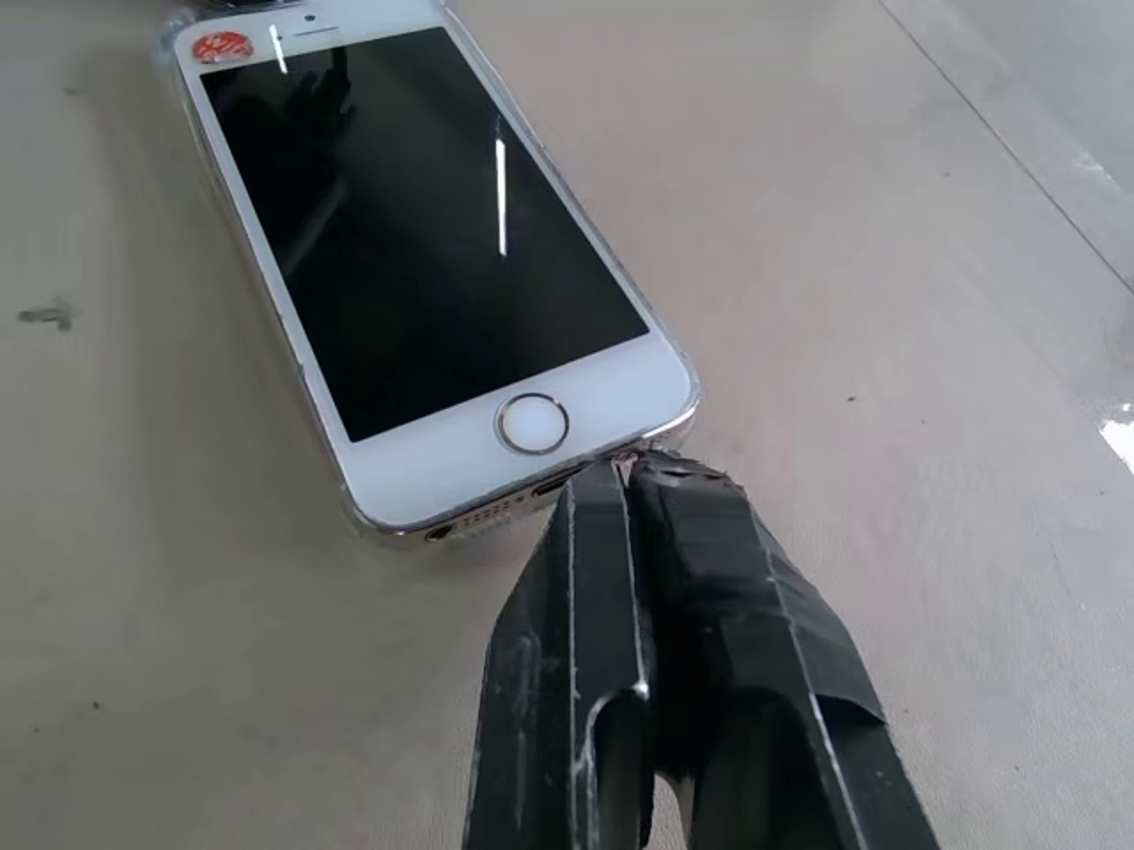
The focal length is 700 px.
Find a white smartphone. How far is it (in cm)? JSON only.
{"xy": [479, 346], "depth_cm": 11.4}
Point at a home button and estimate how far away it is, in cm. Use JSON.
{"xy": [534, 424], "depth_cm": 10.9}
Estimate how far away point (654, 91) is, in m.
0.162
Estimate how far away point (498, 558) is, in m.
0.110
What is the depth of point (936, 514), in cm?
12.5
